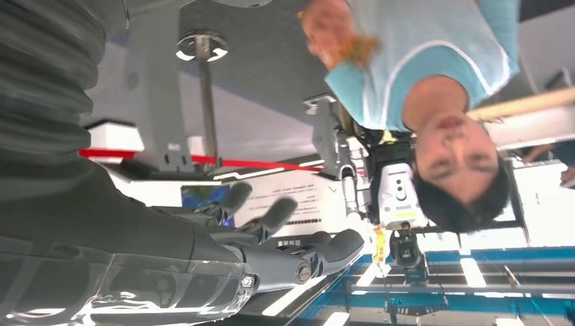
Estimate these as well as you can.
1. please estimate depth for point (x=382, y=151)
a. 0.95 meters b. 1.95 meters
b
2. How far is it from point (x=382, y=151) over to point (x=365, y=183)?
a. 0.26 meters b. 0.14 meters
a
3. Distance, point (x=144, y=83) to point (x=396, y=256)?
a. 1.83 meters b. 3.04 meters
a
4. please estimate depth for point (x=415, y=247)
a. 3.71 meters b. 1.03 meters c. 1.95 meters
c
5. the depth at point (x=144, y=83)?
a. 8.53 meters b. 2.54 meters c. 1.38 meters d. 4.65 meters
c
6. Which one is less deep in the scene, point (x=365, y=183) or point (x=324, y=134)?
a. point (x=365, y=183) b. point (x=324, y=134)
a
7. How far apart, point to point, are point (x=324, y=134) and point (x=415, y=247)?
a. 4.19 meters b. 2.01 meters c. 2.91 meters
b
